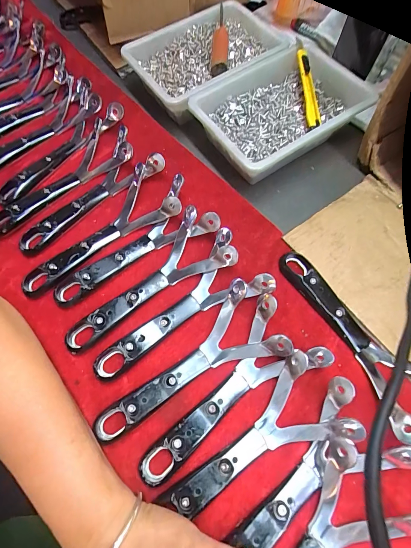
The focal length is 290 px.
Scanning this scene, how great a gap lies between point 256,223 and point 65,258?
228 mm

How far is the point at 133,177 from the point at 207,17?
31.3 cm

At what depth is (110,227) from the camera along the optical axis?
0.357 m

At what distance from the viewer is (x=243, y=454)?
26.4cm

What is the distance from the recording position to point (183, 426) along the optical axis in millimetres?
269

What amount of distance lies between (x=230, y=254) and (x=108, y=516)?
0.242m

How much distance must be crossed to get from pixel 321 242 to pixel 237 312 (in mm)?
132

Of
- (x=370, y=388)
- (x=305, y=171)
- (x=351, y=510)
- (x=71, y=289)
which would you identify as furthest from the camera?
(x=305, y=171)

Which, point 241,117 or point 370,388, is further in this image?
point 241,117

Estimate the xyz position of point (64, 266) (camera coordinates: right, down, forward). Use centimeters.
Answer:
(-16.1, -0.9, 33.2)

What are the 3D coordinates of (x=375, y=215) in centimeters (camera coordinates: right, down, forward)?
(20.6, -7.1, 35.5)

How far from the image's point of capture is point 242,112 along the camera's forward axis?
1.325ft

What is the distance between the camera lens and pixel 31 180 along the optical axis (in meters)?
0.382

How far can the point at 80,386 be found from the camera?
296mm

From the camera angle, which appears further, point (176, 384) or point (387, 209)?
point (387, 209)

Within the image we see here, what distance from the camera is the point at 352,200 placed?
36.7cm

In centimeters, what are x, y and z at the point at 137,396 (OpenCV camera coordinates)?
(-6.5, 11.7, 27.8)

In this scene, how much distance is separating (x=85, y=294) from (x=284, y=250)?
0.234m

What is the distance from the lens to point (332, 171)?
0.394 metres

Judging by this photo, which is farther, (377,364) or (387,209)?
(387,209)

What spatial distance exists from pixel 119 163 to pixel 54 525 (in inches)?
14.49

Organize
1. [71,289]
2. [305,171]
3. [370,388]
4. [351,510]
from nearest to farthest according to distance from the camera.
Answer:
[351,510] → [370,388] → [71,289] → [305,171]

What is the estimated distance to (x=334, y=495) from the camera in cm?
25.0
